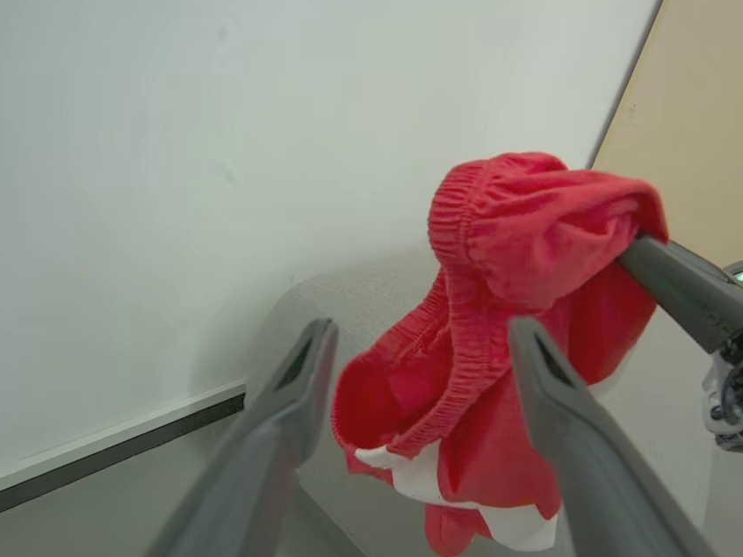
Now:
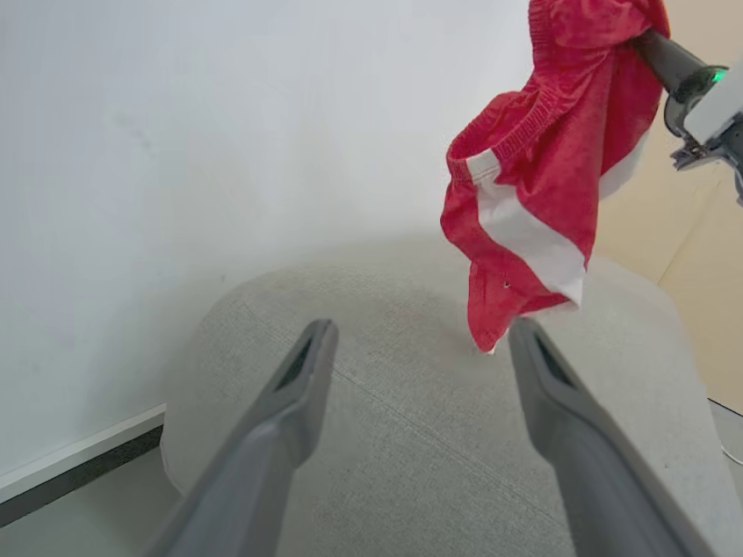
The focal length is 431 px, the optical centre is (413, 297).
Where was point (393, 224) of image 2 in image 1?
hidden
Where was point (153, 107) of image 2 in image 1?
[231, 159]
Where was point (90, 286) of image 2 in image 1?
[193, 286]
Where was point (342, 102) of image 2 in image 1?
[382, 133]
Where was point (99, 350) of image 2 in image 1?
[200, 333]
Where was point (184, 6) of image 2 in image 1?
[250, 85]
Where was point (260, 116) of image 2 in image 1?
[312, 154]
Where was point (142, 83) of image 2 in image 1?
[223, 143]
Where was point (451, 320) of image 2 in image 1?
hidden
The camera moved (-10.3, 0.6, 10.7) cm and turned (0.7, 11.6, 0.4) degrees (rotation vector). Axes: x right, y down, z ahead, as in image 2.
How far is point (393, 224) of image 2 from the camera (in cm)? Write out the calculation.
Same point in image 1: hidden, so can't triangulate
Estimated depth ~ 92.8 cm
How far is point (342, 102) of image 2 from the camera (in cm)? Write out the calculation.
Same point in image 1: (382, 133)
Lens distortion: small
Corrected for the turn = (382, 133) rotated by (-0.7, -11.6, -0.4) degrees = (291, 134)
Disparity in x = 291 - 342 = -51 px
Pixels from centre = 291 - 413 = -122 px
Depth = (focal length * move right - pixels from centre * move ahead) / disparity = (431 * (-10.3) - (-122) * 10.7) / (-51) = (-4439.3 - (-1305.4)) / (-51) = -3133.9 / (-51) = 61.4 cm
